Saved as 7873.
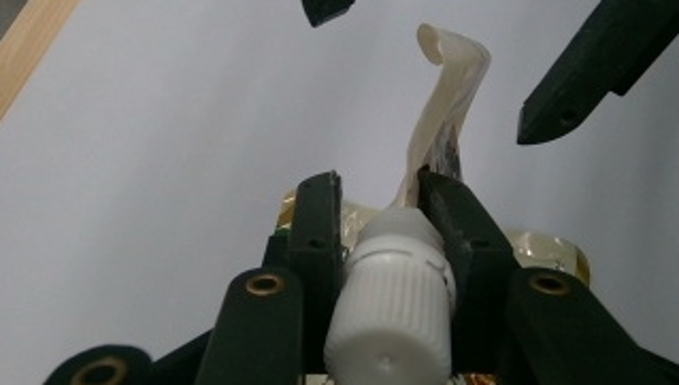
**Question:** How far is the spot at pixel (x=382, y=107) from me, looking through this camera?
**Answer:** Approximately 12.5 in

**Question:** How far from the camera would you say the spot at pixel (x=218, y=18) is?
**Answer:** Approximately 14.7 in

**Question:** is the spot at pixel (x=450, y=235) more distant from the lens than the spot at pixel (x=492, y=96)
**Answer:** Nope

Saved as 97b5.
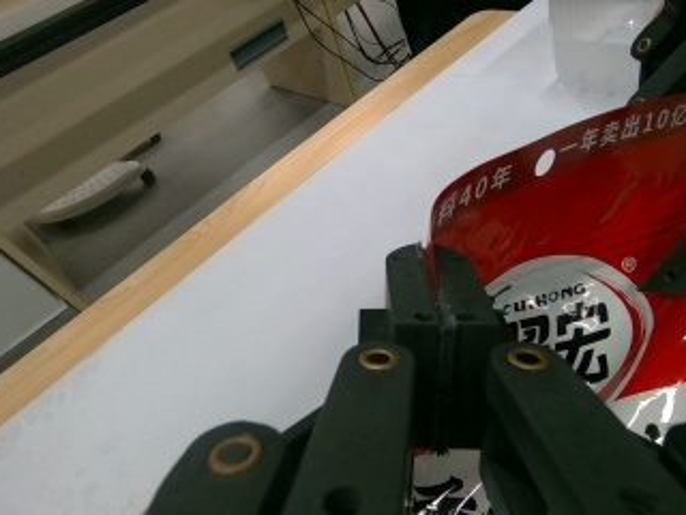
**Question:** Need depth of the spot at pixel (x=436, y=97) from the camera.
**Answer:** Approximately 18.8 in

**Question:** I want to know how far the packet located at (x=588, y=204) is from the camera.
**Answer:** Approximately 5.3 in

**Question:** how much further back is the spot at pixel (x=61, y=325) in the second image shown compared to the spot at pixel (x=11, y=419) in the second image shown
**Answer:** Approximately 39.5 in

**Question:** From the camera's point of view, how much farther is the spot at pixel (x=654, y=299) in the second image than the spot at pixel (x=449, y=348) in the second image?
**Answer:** Approximately 2.7 in

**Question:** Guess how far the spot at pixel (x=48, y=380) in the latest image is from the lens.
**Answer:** Approximately 15.7 in

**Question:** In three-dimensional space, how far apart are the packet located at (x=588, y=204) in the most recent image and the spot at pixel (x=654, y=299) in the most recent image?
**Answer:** Approximately 1.7 in

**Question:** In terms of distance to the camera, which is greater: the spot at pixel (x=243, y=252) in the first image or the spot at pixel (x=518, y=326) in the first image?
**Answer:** The spot at pixel (x=243, y=252) in the first image

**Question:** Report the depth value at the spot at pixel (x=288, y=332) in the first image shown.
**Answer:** Approximately 2.5 in

